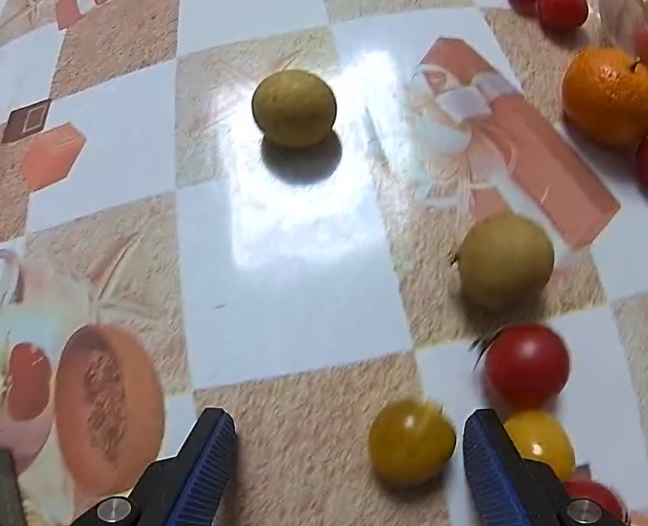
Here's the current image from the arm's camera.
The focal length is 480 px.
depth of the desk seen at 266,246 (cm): 14.2
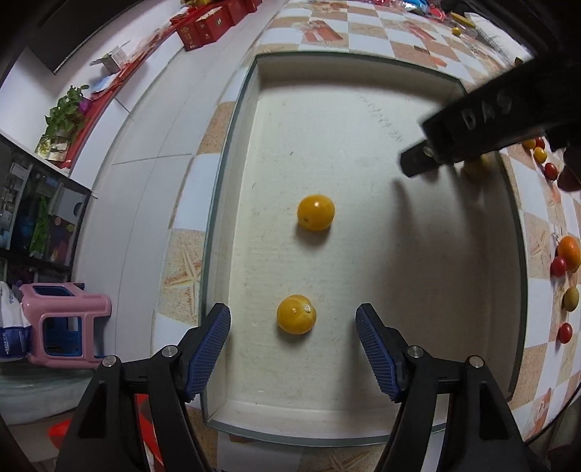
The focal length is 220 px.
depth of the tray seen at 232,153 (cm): 13.3
